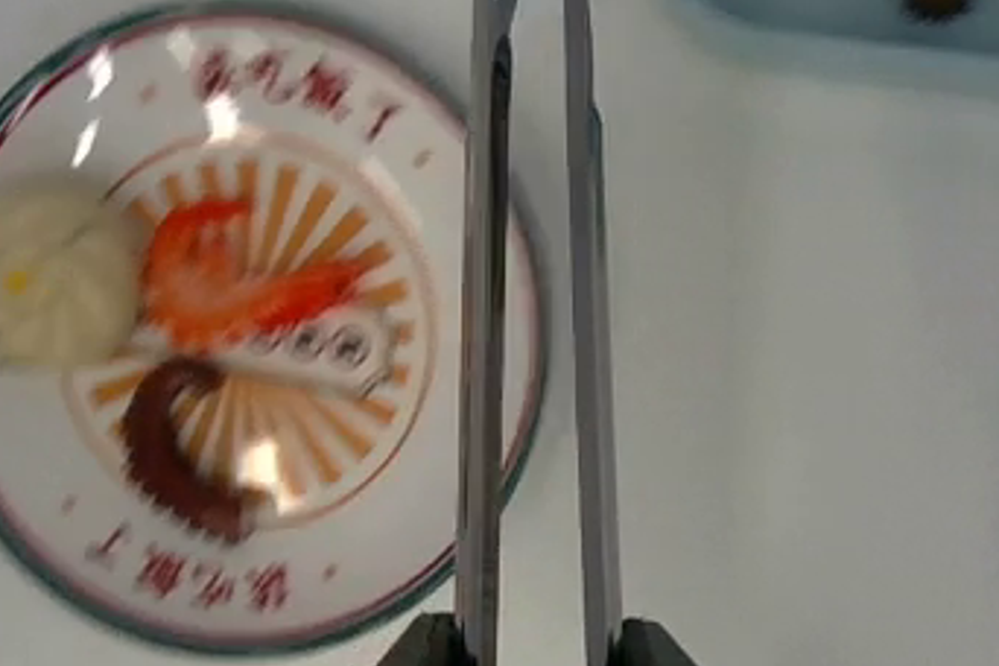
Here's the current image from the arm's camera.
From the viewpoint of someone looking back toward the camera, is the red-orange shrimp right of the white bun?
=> no
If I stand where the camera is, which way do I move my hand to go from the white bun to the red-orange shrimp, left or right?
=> right
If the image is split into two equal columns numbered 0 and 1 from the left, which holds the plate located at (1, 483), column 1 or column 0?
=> column 0
